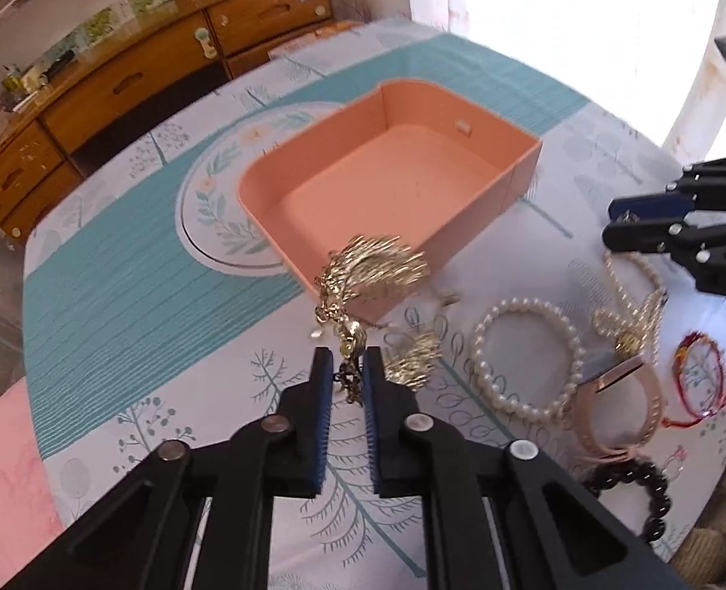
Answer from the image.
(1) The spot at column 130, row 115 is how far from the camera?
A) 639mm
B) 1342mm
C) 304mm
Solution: A
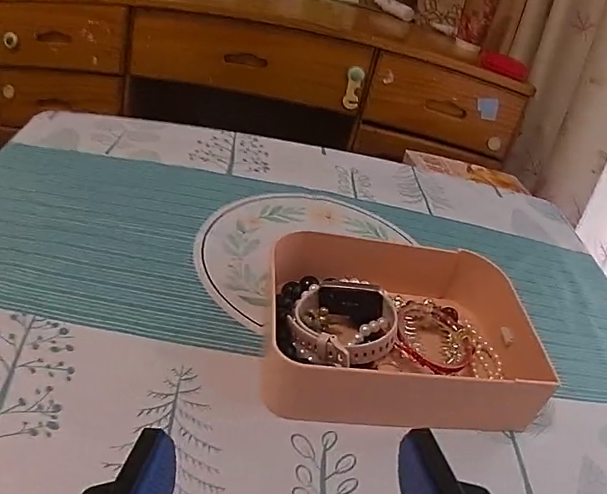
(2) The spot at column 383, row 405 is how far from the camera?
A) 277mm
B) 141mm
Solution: A
